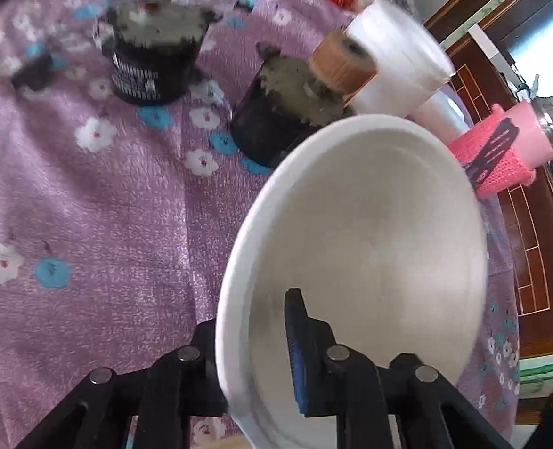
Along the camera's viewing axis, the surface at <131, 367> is 11.6cm out.
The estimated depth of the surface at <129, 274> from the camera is 13.0cm.
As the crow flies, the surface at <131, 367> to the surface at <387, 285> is 15.3cm.
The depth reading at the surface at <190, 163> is 16.6cm.
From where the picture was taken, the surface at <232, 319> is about 8.0cm away.
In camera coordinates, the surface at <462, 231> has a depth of 14.6cm.
